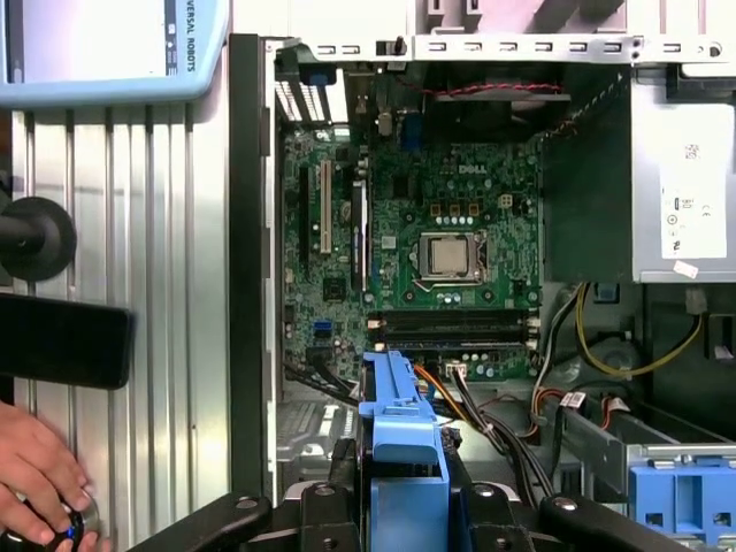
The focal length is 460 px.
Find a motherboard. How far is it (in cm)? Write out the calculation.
Pixel: (412, 242)
Edges: (285, 252), (539, 259)
Apparent span = √((539 - 285)² + (259 - 252)²) = 254 px
True span ≈ 24.2 cm
Depth = focal length · true span / apparent span = 460 · 24.2 / 254 = 43.8 cm
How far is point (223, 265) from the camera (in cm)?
45.0
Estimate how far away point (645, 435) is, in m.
0.339
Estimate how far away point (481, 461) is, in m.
0.453
